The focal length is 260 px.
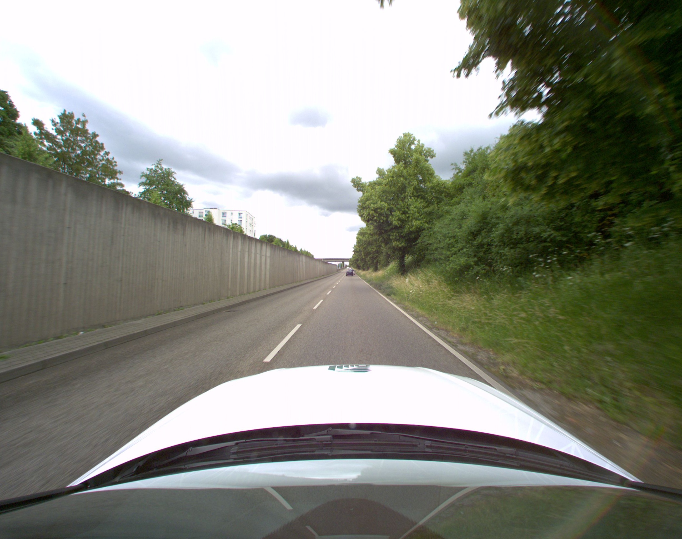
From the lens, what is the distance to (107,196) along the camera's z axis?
619cm

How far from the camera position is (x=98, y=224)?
19.5ft

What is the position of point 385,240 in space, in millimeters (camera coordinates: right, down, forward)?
(3289, -2248, 21311)

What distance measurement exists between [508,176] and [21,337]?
858cm

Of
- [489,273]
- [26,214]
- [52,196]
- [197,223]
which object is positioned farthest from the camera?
[197,223]

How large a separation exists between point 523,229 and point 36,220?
11.1 m

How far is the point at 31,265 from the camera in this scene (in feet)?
15.4

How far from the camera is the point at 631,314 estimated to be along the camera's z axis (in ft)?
11.2

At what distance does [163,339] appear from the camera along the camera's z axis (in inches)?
228

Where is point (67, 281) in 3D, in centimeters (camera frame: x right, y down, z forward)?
(-581, 27, 532)

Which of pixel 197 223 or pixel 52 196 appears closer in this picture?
pixel 52 196

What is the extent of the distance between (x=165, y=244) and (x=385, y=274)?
21.4 m

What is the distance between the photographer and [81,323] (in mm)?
5631

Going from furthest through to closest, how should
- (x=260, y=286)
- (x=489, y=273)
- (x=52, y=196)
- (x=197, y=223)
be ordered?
1. (x=260, y=286)
2. (x=197, y=223)
3. (x=489, y=273)
4. (x=52, y=196)

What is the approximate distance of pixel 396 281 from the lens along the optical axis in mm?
14004

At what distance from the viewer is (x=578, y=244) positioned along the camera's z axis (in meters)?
6.54

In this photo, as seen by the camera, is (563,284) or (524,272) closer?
(563,284)

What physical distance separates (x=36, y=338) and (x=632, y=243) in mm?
12163

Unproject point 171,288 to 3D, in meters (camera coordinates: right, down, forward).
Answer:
(-5.78, 0.67, 8.48)

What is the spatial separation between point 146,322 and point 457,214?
12404 mm

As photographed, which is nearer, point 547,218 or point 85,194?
point 85,194

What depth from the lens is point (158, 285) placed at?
7.86m

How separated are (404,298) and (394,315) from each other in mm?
4080
